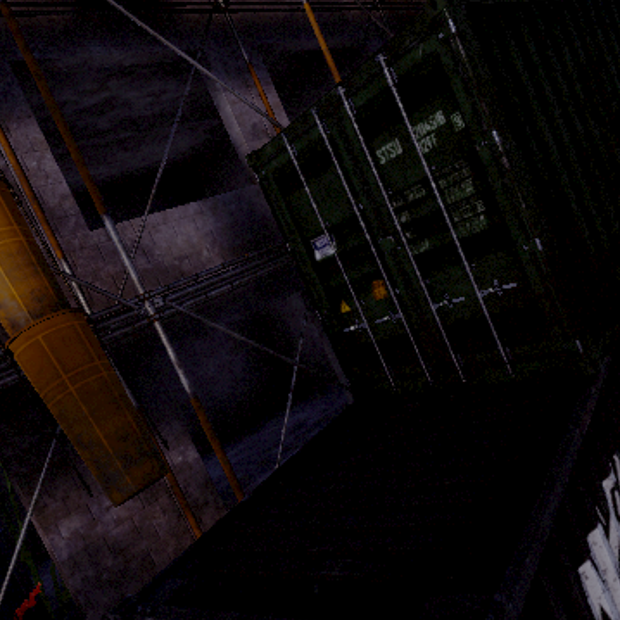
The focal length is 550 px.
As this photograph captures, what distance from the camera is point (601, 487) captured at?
10.0 feet

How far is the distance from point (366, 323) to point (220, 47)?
6.08m

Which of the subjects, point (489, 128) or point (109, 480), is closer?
point (109, 480)

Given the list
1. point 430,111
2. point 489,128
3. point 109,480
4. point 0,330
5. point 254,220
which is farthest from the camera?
point 254,220

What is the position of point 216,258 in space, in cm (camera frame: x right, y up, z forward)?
(-133, 74, 800)

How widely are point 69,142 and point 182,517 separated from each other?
4.51 meters

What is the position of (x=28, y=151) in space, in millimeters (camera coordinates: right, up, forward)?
(-3352, 1891, 6737)

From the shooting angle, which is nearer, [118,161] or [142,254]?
[142,254]

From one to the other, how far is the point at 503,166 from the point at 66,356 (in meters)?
2.96

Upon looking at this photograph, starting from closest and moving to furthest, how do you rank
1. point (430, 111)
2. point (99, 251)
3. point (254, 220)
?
1. point (430, 111)
2. point (99, 251)
3. point (254, 220)

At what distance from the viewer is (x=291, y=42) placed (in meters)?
9.90

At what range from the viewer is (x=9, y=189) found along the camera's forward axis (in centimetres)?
376

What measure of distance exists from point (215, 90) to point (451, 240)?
613cm

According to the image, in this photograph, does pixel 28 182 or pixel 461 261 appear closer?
pixel 461 261

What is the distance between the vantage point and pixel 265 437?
1414cm

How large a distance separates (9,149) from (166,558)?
5099 millimetres

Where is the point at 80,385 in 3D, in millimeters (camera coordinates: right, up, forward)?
(-1349, -451, 3276)

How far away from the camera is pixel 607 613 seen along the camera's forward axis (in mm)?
2653

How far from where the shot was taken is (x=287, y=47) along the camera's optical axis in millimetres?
10033

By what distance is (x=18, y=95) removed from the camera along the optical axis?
6808 millimetres

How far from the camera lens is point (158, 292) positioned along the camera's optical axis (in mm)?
5451

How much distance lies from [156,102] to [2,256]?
28.7 ft

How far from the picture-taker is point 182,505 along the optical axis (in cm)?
667
